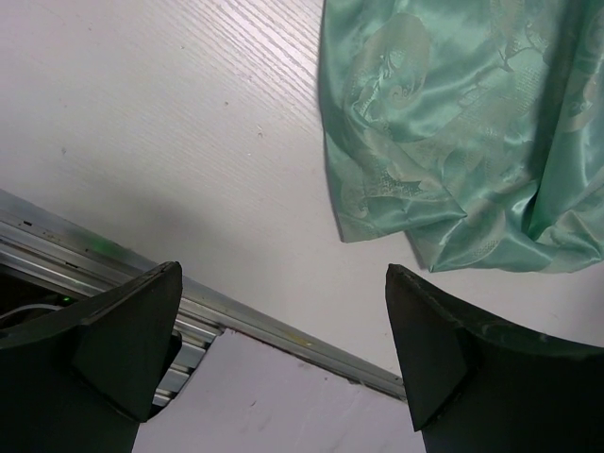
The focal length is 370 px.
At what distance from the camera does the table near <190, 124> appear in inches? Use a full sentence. From the viewpoint of this photo, the table near <190, 124> is 10.8 in away.
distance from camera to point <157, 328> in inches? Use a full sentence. From where the picture was taken, point <157, 328> is about 4.9 in away.
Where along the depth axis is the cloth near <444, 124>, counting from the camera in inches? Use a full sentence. The cloth near <444, 124> appears at a camera distance of 12.9 in.
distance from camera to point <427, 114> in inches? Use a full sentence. The camera depth at point <427, 114> is 12.6 in.
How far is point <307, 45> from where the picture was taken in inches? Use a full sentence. The depth of point <307, 45> is 10.9 in.
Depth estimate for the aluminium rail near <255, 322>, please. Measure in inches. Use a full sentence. Along the camera's viewing axis, the aluminium rail near <255, 322> is 13.6 in out.
